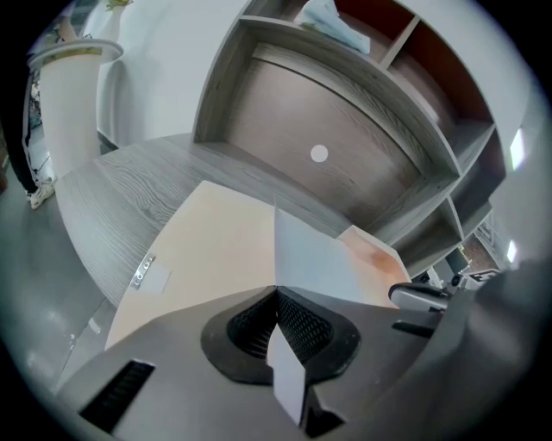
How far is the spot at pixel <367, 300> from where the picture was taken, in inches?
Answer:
7.9 inches.
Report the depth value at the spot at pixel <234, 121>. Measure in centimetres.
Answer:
34.1 centimetres.
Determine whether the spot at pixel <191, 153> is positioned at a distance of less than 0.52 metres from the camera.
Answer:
Yes.
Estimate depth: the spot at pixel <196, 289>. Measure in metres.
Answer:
0.104 metres.
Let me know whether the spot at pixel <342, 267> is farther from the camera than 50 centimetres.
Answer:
No.
